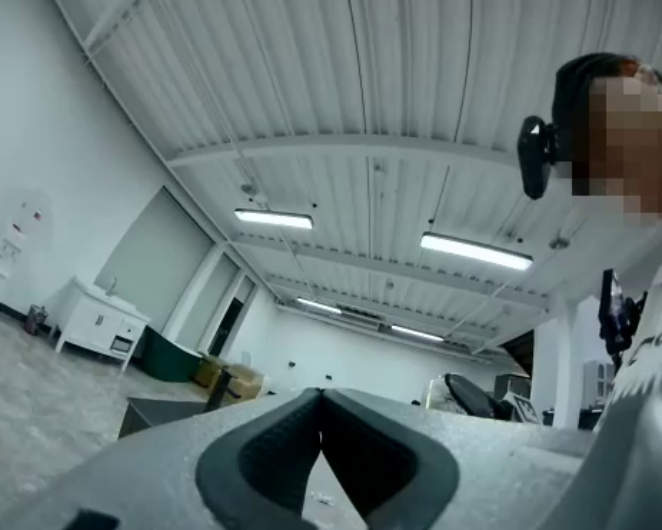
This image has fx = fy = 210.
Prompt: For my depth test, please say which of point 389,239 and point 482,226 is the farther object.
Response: Point 389,239

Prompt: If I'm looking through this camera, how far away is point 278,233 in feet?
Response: 12.1 feet

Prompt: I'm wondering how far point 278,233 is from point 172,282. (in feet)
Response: 7.0 feet

